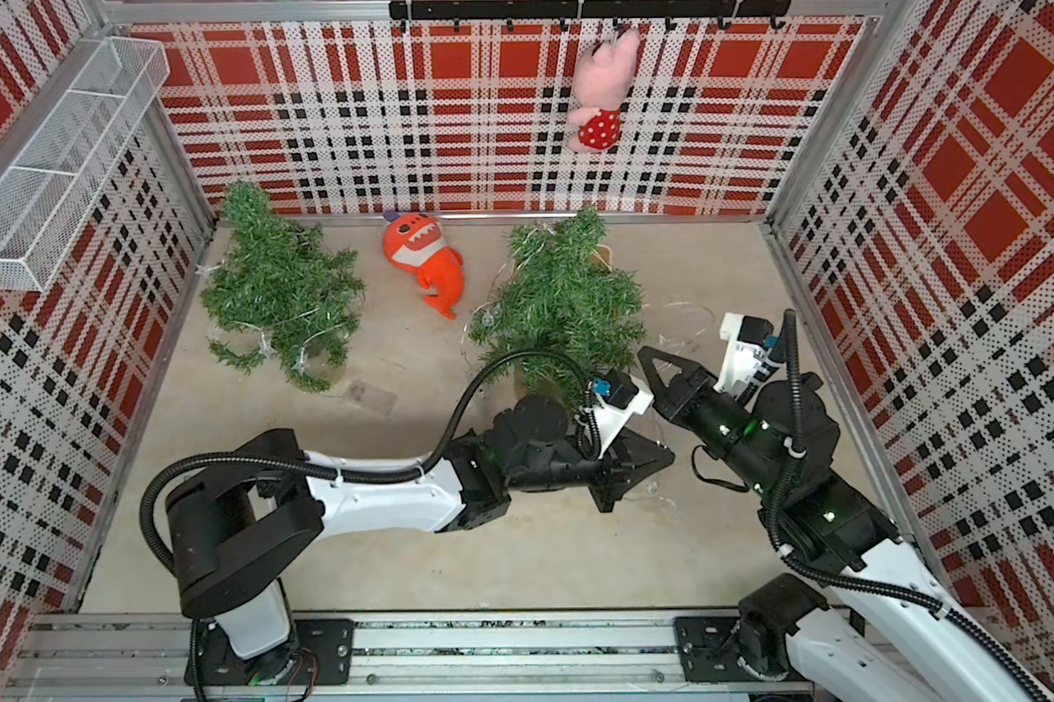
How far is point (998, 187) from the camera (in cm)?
75.9
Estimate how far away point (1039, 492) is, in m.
0.71
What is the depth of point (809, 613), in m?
0.64
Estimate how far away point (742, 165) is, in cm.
118.8
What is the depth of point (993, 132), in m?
0.76
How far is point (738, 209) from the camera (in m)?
1.26
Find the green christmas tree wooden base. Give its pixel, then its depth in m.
(286, 295), 0.776 m
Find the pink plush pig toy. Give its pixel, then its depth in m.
(603, 76), 0.943 m
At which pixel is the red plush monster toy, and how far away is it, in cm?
(417, 244), 108.8 cm
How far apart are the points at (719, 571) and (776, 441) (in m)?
0.38
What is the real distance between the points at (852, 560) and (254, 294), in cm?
71.3
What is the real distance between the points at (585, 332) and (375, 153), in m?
0.61
